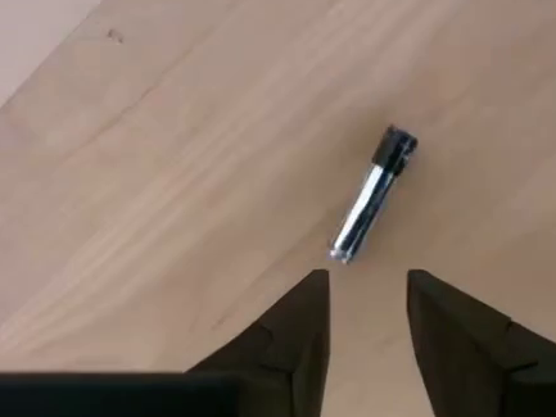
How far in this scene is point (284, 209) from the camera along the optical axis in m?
0.13

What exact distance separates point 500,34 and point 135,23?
0.10 metres

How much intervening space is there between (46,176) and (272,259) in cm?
7.5

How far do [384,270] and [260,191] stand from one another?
0.05 metres

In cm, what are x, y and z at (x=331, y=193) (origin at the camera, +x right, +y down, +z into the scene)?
(1.7, -0.5, 12.7)

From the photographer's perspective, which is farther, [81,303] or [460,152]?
[81,303]

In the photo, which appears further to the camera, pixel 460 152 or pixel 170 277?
pixel 170 277

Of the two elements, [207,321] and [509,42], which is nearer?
[509,42]

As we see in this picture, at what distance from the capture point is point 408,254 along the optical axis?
0.13 meters

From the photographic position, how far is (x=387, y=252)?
12.8 centimetres

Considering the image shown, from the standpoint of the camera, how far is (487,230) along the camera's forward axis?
0.401ft

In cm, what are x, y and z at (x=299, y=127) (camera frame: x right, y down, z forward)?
(0.7, -2.4, 12.5)

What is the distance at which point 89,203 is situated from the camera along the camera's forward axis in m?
0.14

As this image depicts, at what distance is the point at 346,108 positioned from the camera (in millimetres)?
122

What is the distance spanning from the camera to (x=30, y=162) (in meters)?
0.14

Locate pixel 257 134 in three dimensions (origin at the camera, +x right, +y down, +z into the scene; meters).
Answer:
(-0.006, -0.022, 0.127)

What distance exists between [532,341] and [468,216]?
67 millimetres

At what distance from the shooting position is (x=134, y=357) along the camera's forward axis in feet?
0.48

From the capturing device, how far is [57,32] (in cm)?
13.1

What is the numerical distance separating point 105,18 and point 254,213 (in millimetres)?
71

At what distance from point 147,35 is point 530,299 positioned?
0.14m
